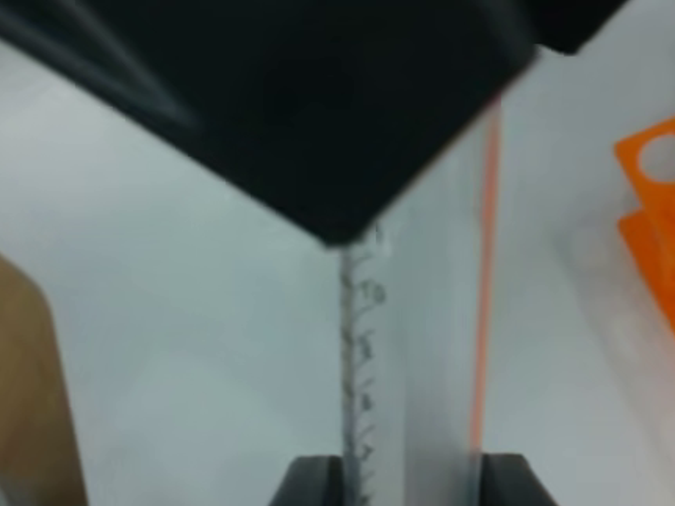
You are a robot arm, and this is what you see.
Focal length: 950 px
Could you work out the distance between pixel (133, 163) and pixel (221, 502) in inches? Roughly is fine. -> 6 in
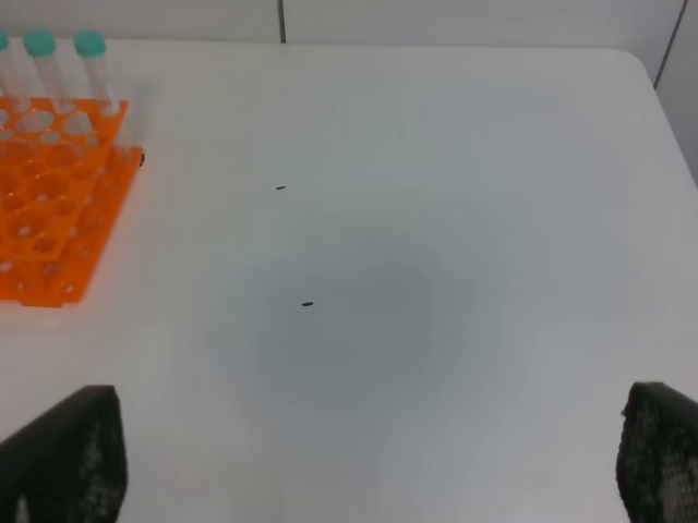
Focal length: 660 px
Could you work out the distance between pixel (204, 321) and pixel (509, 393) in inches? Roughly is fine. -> 8 in
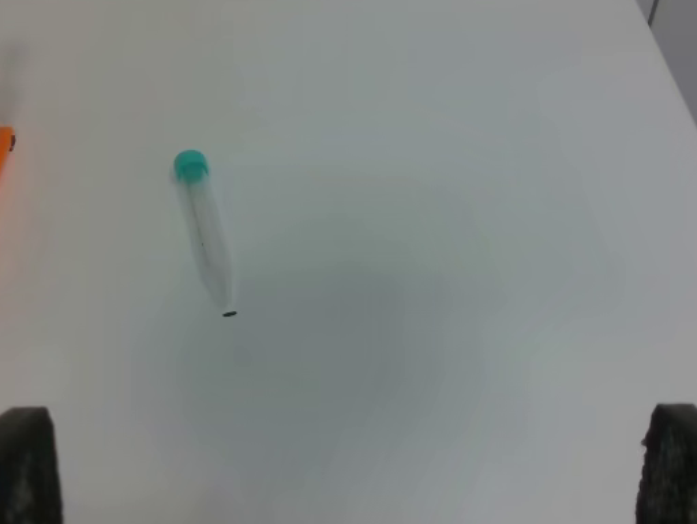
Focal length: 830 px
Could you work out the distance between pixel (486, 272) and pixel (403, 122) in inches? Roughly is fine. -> 5 in
